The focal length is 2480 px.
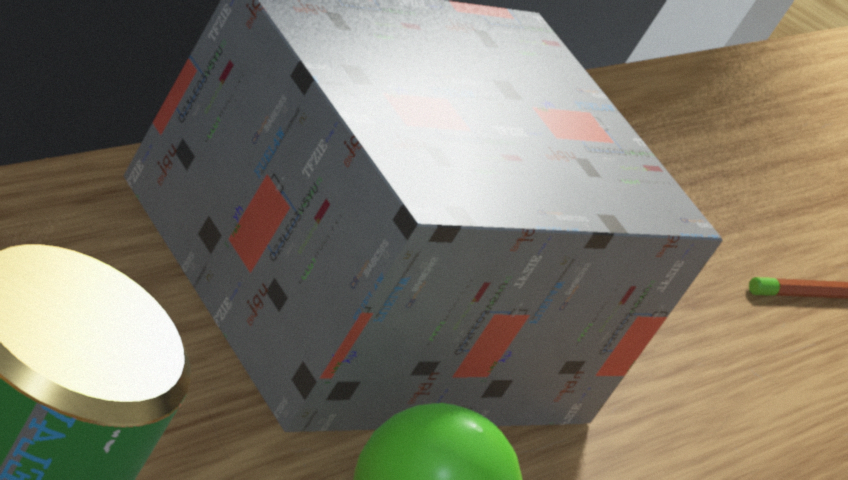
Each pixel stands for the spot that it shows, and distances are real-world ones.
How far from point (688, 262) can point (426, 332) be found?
11.4cm

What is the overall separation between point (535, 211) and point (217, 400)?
12.8 cm

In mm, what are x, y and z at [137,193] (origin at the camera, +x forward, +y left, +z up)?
(927, 107, 17)

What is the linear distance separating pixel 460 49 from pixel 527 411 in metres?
0.14

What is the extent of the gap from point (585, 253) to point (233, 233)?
0.13 metres

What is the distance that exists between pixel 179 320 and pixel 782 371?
1.028ft

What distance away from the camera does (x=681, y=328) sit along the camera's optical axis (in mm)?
1061

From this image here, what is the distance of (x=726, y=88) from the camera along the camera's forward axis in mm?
1285

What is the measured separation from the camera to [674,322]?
1062 mm

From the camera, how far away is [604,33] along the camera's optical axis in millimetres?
1654

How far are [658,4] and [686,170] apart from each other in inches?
20.30

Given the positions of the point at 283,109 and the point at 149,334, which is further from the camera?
the point at 283,109

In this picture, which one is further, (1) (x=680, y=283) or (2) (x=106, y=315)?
(1) (x=680, y=283)

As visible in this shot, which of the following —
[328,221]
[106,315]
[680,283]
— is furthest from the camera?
[680,283]

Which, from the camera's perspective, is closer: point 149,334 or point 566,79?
point 149,334

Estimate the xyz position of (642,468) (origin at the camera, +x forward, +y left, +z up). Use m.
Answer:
(0.958, -0.085, -0.088)

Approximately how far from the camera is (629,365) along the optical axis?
37.27 inches

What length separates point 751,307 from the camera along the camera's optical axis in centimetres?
110.8

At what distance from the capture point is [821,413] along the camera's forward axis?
1065mm

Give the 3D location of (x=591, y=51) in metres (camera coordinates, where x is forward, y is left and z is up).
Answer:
(1.660, -0.112, 0.126)

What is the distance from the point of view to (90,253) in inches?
34.85

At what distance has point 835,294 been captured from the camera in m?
1.15

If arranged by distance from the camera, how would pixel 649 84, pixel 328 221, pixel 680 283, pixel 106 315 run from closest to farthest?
pixel 106 315 → pixel 328 221 → pixel 680 283 → pixel 649 84
